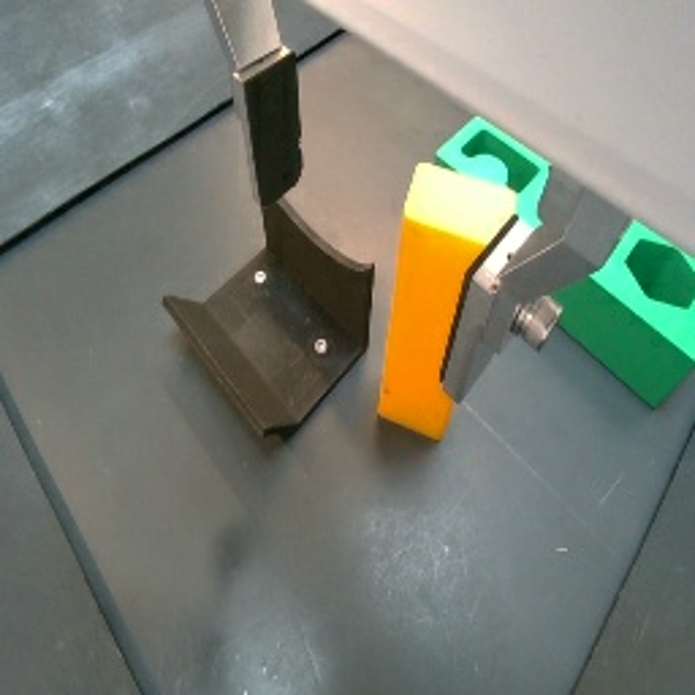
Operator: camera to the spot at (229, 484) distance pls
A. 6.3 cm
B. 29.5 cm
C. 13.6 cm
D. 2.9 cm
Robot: B
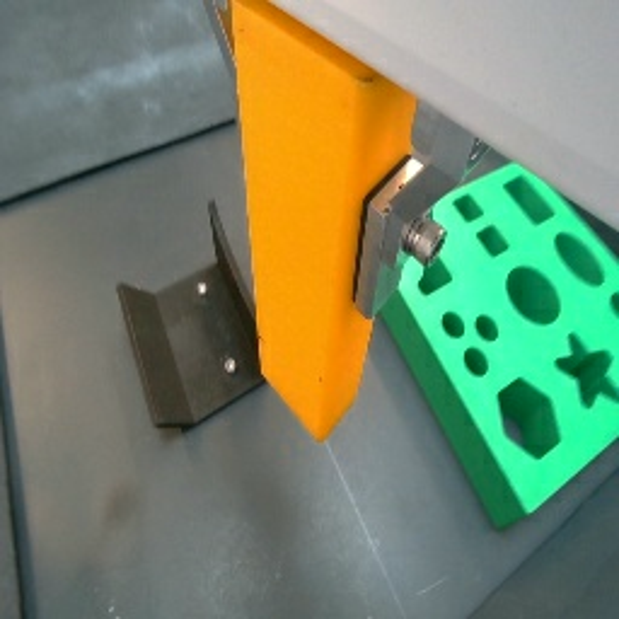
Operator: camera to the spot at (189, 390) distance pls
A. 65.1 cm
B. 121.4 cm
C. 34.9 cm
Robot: C
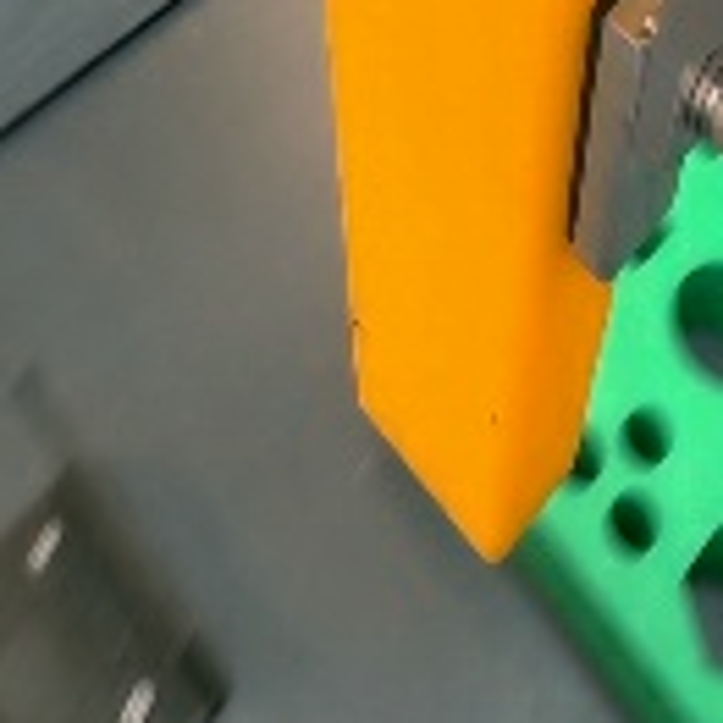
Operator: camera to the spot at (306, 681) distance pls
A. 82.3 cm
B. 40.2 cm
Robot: B
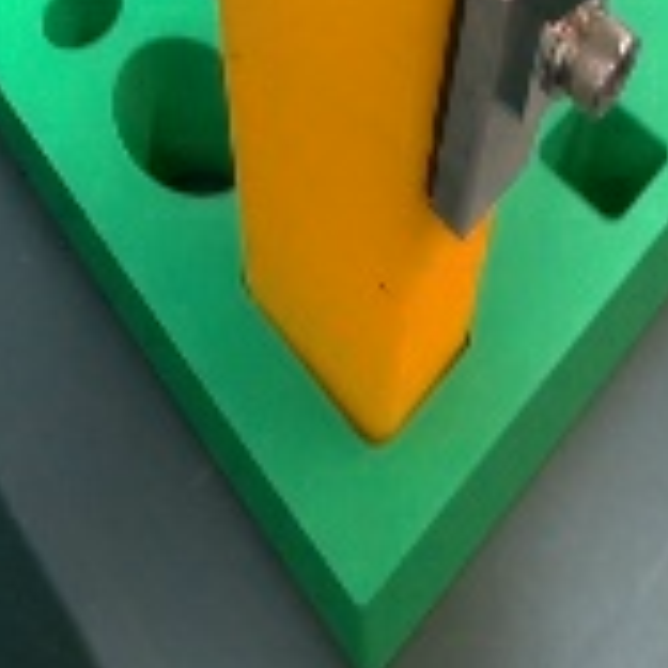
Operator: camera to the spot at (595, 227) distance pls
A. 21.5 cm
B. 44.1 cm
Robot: A
